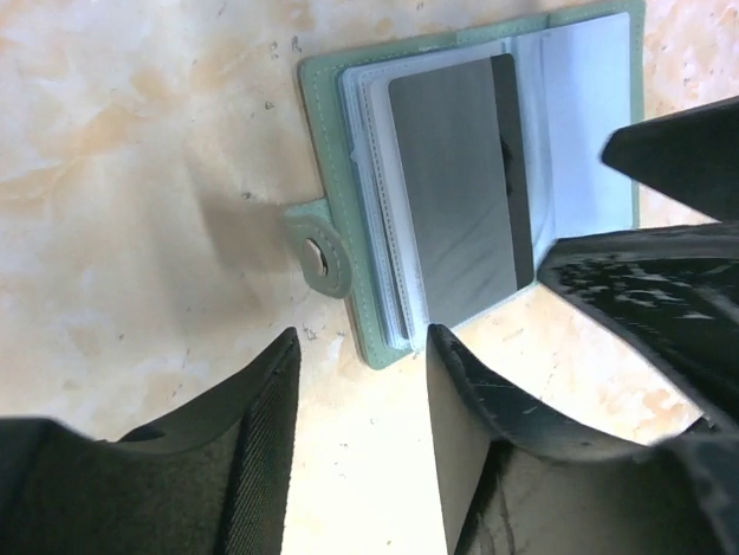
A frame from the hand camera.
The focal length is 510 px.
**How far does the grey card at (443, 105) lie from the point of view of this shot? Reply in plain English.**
It's roughly 16.3cm from the lens.

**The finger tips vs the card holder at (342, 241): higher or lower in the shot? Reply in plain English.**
In the shot, the finger tips appear lower than the card holder at (342, 241).

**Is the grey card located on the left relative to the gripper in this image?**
No

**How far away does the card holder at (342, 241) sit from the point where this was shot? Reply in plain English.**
The depth is 14.5cm.

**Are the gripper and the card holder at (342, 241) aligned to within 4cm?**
Yes

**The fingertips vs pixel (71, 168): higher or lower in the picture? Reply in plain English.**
The fingertips are lower in the picture.

